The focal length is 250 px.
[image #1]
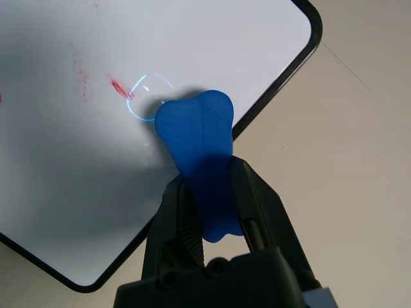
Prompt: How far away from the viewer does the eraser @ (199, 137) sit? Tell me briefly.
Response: Around 12.3cm.

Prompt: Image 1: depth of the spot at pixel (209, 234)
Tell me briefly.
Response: It's about 13.5cm away.

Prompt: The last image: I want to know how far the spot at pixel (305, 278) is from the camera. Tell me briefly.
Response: Approximately 6.7cm.

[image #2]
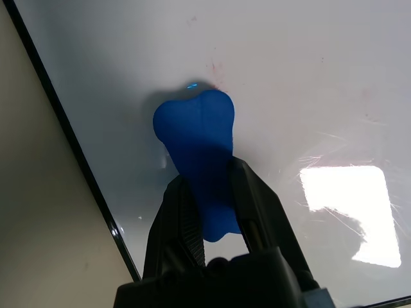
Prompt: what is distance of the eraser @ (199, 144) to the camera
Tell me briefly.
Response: Estimated at 12.7cm.

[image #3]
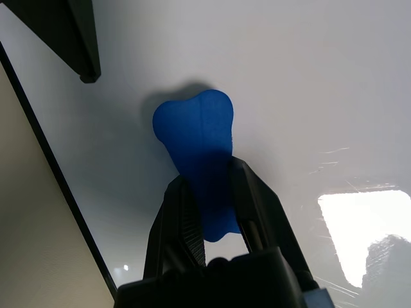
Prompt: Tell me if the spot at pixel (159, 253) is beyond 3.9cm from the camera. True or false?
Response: true

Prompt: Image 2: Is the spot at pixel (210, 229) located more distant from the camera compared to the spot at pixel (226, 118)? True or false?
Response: true

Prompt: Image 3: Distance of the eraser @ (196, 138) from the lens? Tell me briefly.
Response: It's 12.4cm away.

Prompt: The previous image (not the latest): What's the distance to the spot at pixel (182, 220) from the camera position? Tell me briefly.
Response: It's roughly 10.2cm from the lens.

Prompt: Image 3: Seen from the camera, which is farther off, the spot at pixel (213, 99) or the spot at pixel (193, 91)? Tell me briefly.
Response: The spot at pixel (193, 91), I'd say.

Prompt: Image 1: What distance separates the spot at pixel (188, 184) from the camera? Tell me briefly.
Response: 12.5cm or so.

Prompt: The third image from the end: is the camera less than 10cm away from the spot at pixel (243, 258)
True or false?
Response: true

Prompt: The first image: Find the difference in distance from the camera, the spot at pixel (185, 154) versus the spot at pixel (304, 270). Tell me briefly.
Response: That's about 5.5cm.

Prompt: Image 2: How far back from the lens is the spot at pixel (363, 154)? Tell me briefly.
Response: I'd estimate 14.8cm.

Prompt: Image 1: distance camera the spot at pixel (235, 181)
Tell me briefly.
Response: Roughly 10.4cm from the viewpoint.

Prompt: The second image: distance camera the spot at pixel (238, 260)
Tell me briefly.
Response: Roughly 6.4cm.

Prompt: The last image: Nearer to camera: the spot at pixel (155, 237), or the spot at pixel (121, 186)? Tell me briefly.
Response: The spot at pixel (155, 237) is closer to the camera.

